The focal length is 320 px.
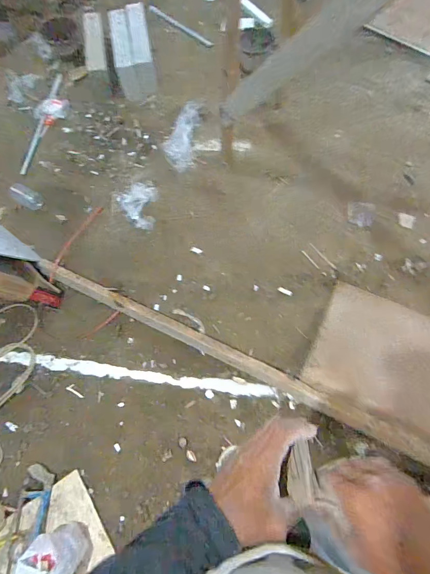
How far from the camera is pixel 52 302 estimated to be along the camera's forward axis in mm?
1469

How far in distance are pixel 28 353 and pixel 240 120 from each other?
1.446 metres

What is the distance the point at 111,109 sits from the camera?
1.920m

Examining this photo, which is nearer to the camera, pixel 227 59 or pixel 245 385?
pixel 245 385

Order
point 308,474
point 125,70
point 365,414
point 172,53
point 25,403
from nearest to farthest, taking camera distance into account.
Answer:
1. point 308,474
2. point 365,414
3. point 25,403
4. point 125,70
5. point 172,53

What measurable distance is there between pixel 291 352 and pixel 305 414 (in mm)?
259

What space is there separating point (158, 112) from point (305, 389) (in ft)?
6.242

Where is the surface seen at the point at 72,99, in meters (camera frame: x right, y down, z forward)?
(-0.895, -1.174, 2.008)

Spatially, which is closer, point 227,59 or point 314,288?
point 314,288

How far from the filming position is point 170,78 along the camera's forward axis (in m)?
2.194

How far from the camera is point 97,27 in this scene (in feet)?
6.302

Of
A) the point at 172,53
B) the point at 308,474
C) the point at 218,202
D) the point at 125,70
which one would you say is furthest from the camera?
the point at 172,53

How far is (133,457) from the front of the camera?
1226mm

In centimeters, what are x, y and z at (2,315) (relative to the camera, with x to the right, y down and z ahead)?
(-93.2, 12.3, 141.6)

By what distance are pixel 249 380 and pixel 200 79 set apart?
2015 millimetres

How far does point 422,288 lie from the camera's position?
1437 millimetres

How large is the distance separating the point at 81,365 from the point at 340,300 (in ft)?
3.749

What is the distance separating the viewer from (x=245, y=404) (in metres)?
1.284

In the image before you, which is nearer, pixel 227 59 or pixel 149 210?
pixel 149 210

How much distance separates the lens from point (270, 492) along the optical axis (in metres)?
0.337

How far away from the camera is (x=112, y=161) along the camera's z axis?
5.917 feet

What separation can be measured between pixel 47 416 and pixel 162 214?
1.061 metres

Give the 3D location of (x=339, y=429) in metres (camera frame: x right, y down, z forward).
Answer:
(0.458, 0.524, 1.197)
